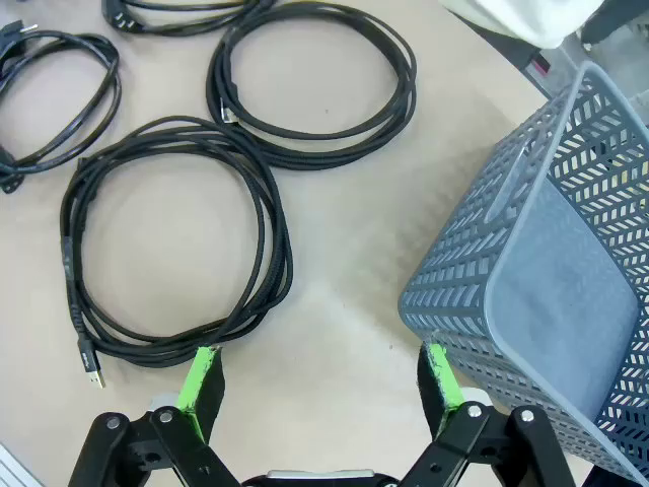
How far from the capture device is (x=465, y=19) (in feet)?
1.071

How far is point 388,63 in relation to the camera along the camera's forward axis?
294 mm

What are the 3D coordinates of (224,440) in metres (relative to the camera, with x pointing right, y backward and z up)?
(-0.070, -0.228, -0.134)

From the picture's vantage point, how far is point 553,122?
0.181 metres

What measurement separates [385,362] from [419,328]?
0.133ft

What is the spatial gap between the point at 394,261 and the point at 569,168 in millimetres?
192

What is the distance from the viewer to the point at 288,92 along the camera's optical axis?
0.272m

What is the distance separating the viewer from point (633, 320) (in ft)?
1.050

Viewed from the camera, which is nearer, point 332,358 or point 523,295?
point 332,358

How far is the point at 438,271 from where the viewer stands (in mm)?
223

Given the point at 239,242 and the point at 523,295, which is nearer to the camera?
the point at 239,242

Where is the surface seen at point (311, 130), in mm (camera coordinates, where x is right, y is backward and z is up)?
(-9, -271, 92)

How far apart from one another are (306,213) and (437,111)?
0.498 feet

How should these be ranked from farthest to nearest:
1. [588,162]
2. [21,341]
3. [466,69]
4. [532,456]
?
[466,69], [588,162], [21,341], [532,456]

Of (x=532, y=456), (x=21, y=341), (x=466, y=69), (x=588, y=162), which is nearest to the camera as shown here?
(x=532, y=456)

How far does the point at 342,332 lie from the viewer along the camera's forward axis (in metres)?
0.255

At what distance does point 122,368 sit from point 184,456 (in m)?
0.185

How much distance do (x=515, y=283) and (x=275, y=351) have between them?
0.206 metres

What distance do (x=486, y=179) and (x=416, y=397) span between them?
174 mm

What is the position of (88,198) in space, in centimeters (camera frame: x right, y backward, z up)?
(-16.7, -22.1, 3.7)

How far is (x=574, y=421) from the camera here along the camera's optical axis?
0.150 metres

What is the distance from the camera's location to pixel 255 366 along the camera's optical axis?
0.788 ft

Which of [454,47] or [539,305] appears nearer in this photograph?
[539,305]
